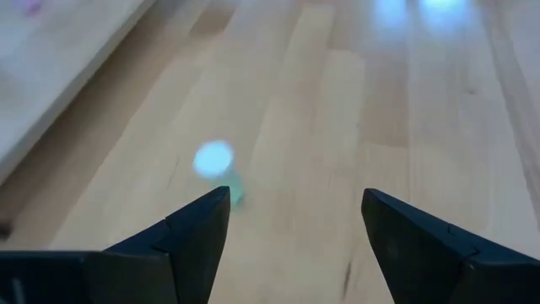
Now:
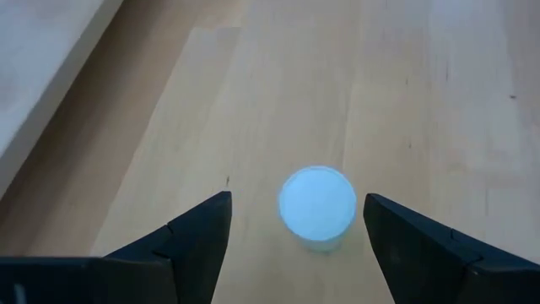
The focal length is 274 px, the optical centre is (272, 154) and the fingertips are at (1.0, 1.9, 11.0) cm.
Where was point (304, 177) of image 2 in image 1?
[209, 150]
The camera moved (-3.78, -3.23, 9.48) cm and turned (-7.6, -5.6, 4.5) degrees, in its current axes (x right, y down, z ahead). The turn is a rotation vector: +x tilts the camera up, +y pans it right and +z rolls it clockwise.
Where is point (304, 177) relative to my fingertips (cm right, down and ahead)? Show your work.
Same point in image 1: (209, 150)
Lens distortion: small
With the camera's turn undone = (209, 150) rotated by (7.6, 5.6, -4.5) degrees = (235, 118)
Shift in x = 235 - 304 = -69 px
Pixels from centre = 235 - 272 = -37 px
Depth = (focal length · move right - pixels from centre · move ahead) / shift = (274 · (-3.78) - (-37) · 9.48) / (-69) = (-1035.72 - (-350.76)) / (-69) = -684.96 / (-69) = 9.9 cm
Right of the camera = (x - centre x) · depth / focal length = (304 - 272) · 9.9 / 274 = 1.2 cm
Down from the camera = (y - centre y) · depth / focal length = (177 - 154) · 9.9 / 274 = 0.8 cm
Offset = (right, down, depth) - fingertips = (1.2, 0.8, 9.9) - (1.0, 1.9, 11.0) = (0.2, -1.1, -1.1) cm
Between the fingers? maybe
